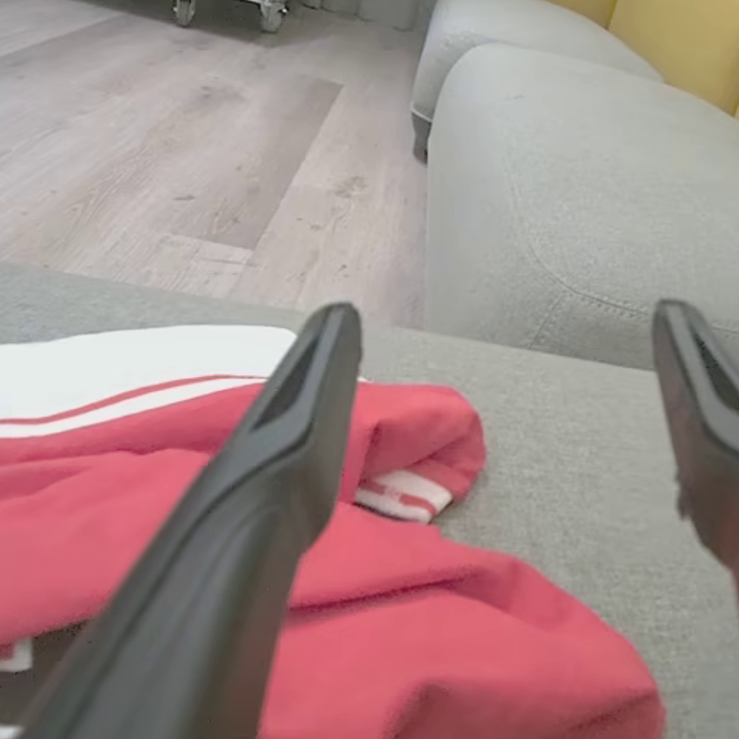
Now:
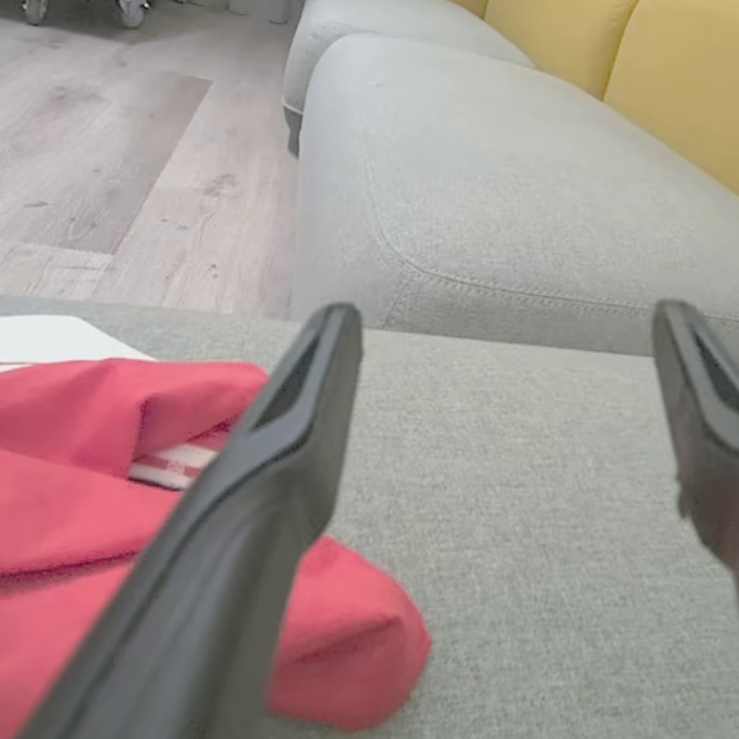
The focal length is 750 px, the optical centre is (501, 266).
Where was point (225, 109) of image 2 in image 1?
[354, 112]
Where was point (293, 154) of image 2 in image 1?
[420, 160]
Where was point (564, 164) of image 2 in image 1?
[711, 185]
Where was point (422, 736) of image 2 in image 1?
out of view
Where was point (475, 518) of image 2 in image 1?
[685, 574]
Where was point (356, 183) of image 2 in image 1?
[501, 197]
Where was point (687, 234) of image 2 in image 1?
out of view
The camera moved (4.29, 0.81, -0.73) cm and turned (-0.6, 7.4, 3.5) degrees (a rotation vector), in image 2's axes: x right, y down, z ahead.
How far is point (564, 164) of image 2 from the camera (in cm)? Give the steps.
Match in image 1: (711, 185)
Lens distortion: small
Corrected for the turn = (711, 185) rotated by (0.6, -7.4, -3.5) degrees = (605, 170)
Disparity in x = 605 − 564 = 41 px
Pixels from centre = 605 − 501 = 104 px
Depth = (focal length × move right − pixels from centre × move ahead) / disparity = (750 × 4.29 − 104 × (-0.73)) / 41 = (3217.5 − (-75.92)) / 41 = 3293.42 / 41 = 80.3 cm
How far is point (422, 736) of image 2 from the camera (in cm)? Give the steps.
Match in image 1: out of view, so can't triangulate
Depth ≈ 18.3 cm
